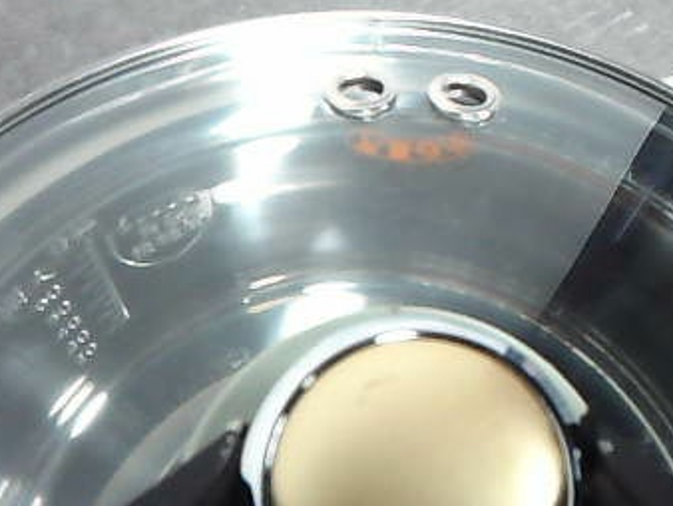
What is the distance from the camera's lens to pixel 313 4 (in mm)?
401

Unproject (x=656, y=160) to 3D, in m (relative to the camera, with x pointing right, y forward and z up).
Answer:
(0.065, 0.180, 0.019)

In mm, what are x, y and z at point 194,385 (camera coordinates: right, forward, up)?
(-30, 193, -28)

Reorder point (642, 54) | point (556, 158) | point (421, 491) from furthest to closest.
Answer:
point (642, 54) → point (556, 158) → point (421, 491)

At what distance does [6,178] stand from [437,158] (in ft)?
0.27

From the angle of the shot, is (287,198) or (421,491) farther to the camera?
(287,198)

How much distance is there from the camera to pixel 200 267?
0.19 m

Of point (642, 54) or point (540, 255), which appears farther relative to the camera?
point (642, 54)

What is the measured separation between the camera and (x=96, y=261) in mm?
185

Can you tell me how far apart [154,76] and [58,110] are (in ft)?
0.06

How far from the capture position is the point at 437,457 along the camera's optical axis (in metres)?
0.11

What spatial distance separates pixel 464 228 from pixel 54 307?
0.279 feet

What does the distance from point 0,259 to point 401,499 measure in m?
0.11

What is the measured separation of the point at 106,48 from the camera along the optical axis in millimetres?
387

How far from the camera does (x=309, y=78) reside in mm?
185

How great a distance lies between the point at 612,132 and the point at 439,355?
0.09m

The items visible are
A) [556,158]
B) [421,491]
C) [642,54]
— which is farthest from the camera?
[642,54]

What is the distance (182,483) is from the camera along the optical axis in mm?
110

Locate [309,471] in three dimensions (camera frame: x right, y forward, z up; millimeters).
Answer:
(-3, 107, -26)

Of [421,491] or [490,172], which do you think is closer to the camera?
[421,491]

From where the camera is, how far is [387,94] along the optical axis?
0.18 meters

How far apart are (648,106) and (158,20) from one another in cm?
26.4

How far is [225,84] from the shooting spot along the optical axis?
0.18 metres
